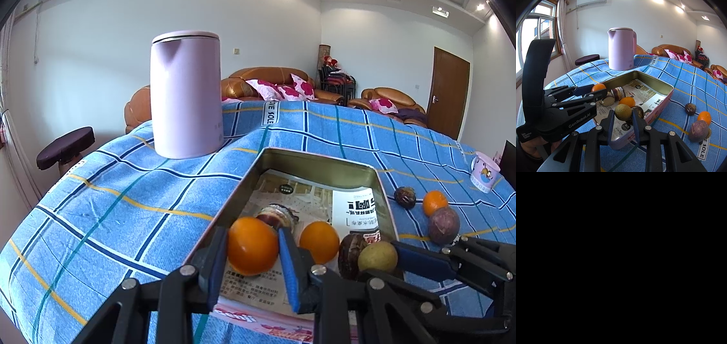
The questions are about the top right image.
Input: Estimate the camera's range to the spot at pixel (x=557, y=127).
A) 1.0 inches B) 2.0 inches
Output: B
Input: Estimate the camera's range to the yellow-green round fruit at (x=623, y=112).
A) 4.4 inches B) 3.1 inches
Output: A
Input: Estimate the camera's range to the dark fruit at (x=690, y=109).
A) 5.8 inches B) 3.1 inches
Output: A
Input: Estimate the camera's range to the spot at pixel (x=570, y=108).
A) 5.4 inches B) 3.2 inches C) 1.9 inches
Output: B
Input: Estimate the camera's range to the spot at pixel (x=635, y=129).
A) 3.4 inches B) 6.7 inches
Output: A
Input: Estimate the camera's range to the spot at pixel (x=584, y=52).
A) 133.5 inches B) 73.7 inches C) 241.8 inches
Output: B
